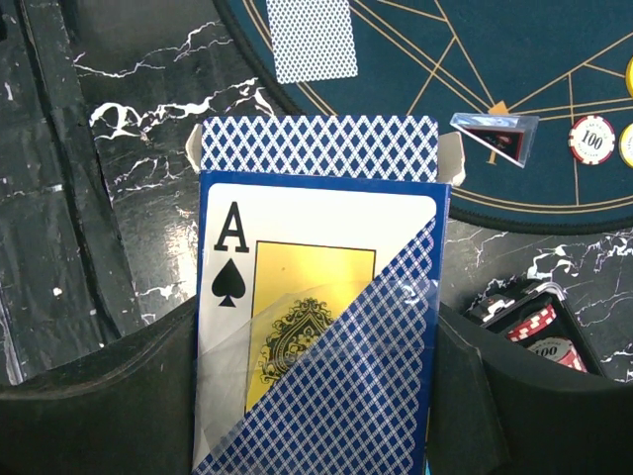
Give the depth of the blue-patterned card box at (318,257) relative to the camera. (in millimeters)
Approximately 110 mm.
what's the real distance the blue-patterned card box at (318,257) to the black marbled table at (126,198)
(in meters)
~0.259 m
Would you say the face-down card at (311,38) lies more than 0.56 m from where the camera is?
no
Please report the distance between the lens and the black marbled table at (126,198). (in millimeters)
Somewhere near 322 mm.
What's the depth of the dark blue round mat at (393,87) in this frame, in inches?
Close to 13.2 in.
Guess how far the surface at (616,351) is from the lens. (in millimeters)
Roughly 364 mm from the viewpoint.
